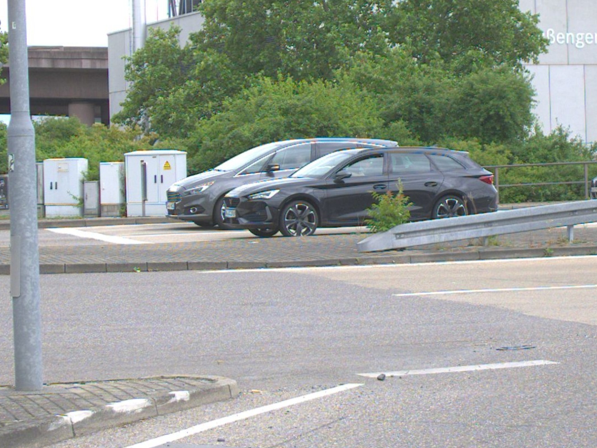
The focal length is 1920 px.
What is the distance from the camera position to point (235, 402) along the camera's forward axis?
1148 centimetres

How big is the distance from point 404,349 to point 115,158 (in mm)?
38335

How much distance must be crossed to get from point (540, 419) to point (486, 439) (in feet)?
2.81

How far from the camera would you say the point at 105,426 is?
10.0 meters

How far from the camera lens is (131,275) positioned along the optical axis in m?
23.0

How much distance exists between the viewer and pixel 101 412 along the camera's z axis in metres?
10.3

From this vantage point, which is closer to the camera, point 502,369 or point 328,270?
point 502,369

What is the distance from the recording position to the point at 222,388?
11682 millimetres

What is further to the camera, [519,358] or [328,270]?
[328,270]

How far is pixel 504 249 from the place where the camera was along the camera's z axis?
2568 cm

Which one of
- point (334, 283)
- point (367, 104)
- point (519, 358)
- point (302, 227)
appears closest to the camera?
point (519, 358)

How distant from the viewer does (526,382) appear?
12702mm

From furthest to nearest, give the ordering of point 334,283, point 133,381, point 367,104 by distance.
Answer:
point 367,104
point 334,283
point 133,381

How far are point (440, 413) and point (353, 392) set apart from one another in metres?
1.04

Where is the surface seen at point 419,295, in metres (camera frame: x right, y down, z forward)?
(1.24, 0.73, 19.74)

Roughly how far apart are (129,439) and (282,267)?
13911 mm

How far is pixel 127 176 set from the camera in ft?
168

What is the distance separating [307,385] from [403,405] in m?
1.19

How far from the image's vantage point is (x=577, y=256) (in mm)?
25405

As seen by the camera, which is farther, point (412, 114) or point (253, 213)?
point (412, 114)

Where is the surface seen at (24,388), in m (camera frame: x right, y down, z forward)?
(-1.80, 1.07, 12.58)

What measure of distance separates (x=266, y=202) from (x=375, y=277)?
27.8 feet

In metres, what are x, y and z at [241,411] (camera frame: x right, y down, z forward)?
(-0.34, 1.09, 11.24)
